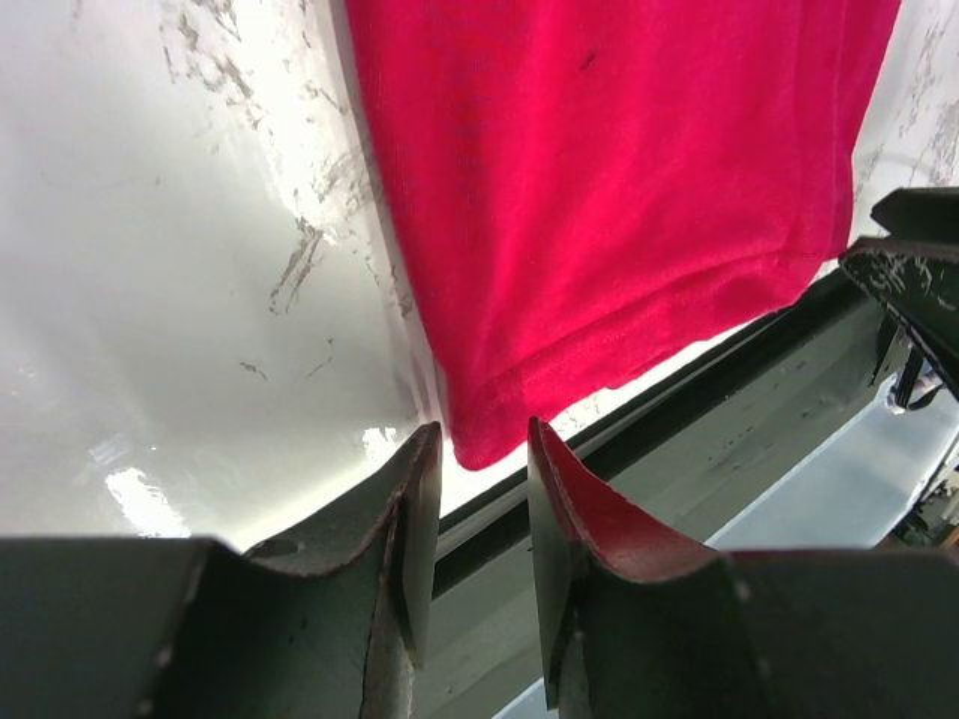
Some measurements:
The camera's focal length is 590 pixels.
Tell me whether the red cloth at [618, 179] is left or right of the end effector. Tell me briefly.
Answer: From what I can see, right.
